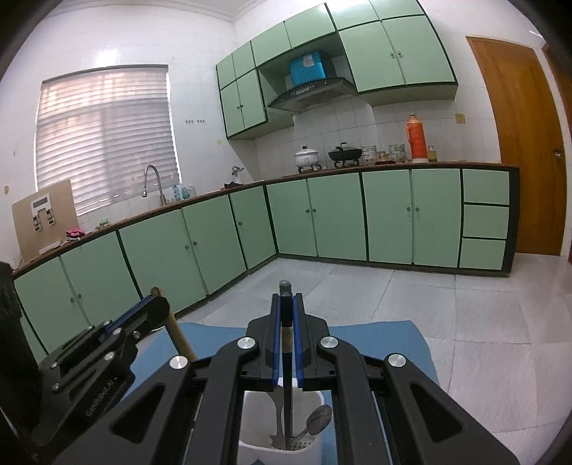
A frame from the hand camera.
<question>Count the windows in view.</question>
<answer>One</answer>
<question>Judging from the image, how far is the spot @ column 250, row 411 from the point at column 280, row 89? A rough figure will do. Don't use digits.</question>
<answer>two hundred fifty-eight centimetres</answer>
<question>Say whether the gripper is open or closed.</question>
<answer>Closed, or nearly so</answer>
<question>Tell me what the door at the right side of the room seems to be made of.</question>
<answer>It seems to be made of wood.</answer>
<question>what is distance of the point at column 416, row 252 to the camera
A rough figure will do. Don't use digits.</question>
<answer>one hundred thirty-nine centimetres</answer>
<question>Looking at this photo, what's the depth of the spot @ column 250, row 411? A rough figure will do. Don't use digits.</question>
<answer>sixteen centimetres</answer>
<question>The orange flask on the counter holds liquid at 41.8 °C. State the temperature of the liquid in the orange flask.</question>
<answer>41.8 °C</answer>
